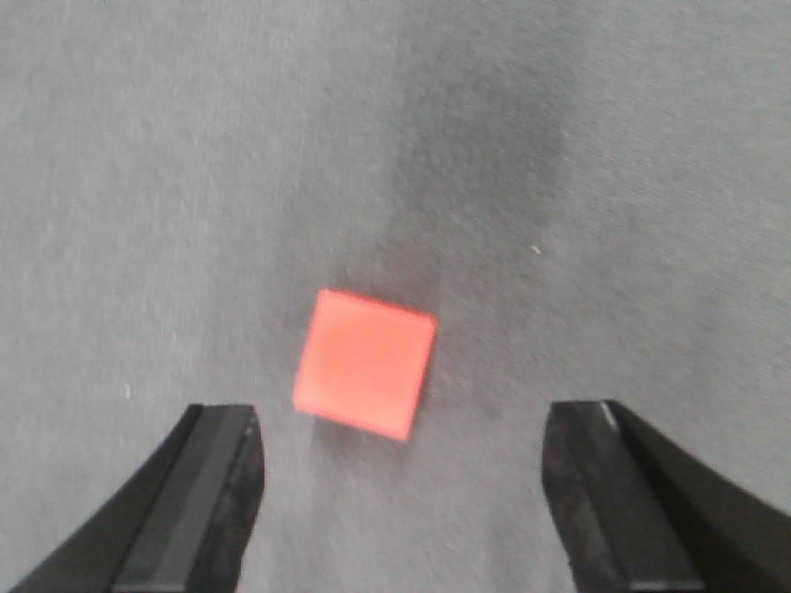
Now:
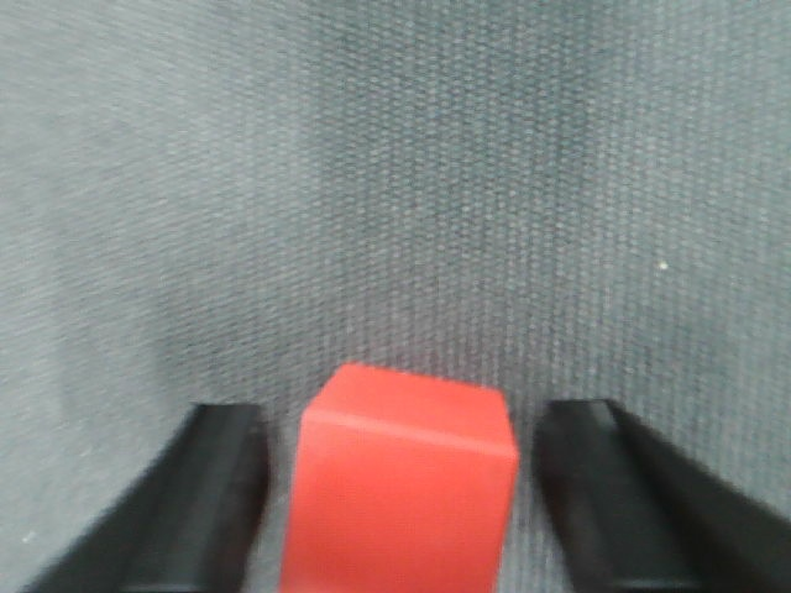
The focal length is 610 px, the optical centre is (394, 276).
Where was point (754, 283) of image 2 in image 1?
[571, 263]
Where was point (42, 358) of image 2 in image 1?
[155, 275]
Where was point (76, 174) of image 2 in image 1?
[191, 168]
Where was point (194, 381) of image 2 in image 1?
[245, 295]
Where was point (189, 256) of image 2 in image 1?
[251, 221]
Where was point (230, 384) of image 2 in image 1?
[266, 299]
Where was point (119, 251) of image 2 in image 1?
[210, 215]
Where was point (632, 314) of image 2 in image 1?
[502, 275]
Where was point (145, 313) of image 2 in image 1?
[221, 252]
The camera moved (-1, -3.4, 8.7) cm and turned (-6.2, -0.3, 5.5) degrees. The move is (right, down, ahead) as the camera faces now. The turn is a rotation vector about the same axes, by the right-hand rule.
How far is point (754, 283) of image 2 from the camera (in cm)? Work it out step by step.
Match in image 1: (571, 263)
Lens distortion: small
With the camera's turn undone = (571, 263) rotated by (6.2, 0.3, -5.5) degrees = (571, 179)
Shift in x = 571 − 754 = -183 px
Pixels from centre = 571 − 394 = 177 px
Depth = (focal length × move right − pixels from centre × move ahead) ÷ shift = (610 × (-1) − 177 × 8.7) ÷ (-183) = (-610 − 1539.9) ÷ (-183) = -2149.9 ÷ (-183) = 11.7 cm
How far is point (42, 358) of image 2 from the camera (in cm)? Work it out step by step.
Match in image 1: (155, 275)
Lens distortion: small
With the camera's turn undone = (155, 275) rotated by (6.2, 0.3, -5.5) degrees = (156, 232)
Shift in y = 232 − 358 = -126 px
Pixels from centre = 232 − 276 = -44 px
Depth = (focal length × move down − pixels from centre × move ahead) ÷ shift = (610 × (-3.4) − (-44) × 8.7) ÷ (-126) = (-2074 − (-382.8)) ÷ (-126) = -1691.2 ÷ (-126) = 13.4 cm
